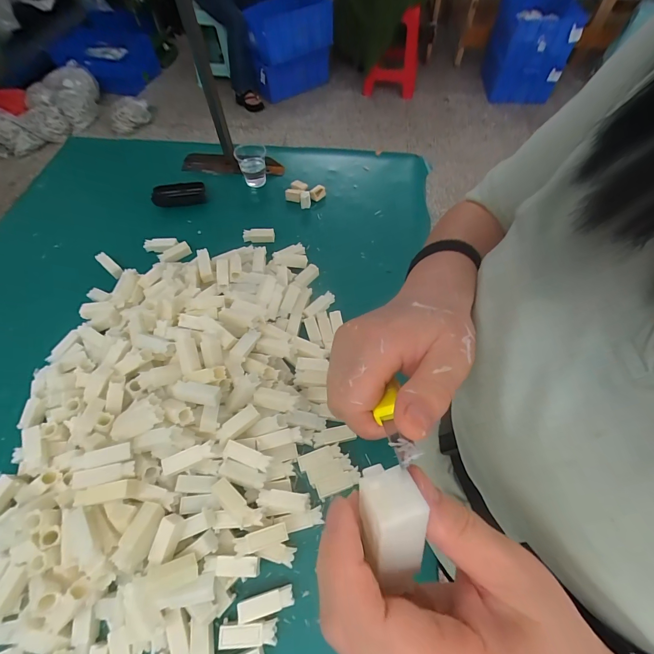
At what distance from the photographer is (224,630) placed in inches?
14.52

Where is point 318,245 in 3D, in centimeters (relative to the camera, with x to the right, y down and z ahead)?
(-1.8, -16.2, 66.4)

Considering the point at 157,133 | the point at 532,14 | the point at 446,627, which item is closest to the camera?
the point at 446,627

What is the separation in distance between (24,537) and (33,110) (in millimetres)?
2353

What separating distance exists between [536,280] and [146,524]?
447 millimetres

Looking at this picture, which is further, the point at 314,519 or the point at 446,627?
the point at 314,519

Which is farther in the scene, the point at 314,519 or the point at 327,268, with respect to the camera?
the point at 327,268

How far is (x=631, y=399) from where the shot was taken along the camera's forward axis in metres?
0.15

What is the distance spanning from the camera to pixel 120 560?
350 millimetres

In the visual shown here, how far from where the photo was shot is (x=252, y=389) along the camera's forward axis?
0.46 meters

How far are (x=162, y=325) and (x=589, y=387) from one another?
1.628 ft

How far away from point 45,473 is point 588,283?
1.933ft

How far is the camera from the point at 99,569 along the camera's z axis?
1.178 ft

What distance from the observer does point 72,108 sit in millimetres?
1901

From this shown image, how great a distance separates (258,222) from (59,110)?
2.11 meters

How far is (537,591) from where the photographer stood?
0.12 m

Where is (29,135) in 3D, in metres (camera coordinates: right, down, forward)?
(-1.666, -1.069, 1.864)

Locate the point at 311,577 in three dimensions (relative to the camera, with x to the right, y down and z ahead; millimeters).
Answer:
(-19, 303, 404)

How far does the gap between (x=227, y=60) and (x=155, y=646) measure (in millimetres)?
2480

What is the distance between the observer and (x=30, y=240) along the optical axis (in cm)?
66.4

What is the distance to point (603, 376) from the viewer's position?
6.41 inches

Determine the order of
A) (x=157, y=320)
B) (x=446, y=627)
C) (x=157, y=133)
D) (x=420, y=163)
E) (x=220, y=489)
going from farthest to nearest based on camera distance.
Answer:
(x=157, y=133), (x=420, y=163), (x=157, y=320), (x=220, y=489), (x=446, y=627)

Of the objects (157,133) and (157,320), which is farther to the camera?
(157,133)
